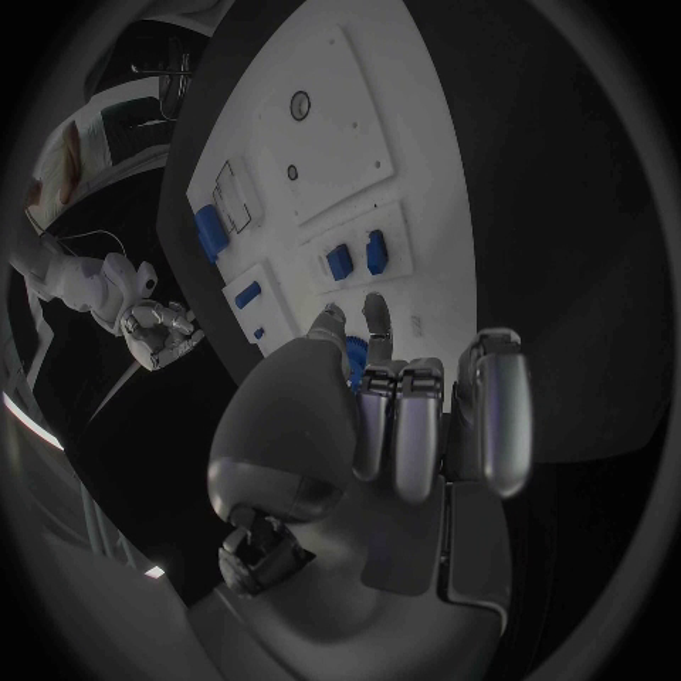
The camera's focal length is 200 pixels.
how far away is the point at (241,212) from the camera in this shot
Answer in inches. about 7.5 inches
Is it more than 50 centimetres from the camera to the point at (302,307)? no
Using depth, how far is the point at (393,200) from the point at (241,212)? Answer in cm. about 17.3 centimetres
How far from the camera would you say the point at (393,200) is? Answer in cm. about 13.8 centimetres
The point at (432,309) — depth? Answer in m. about 0.169 metres
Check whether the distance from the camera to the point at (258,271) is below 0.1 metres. no
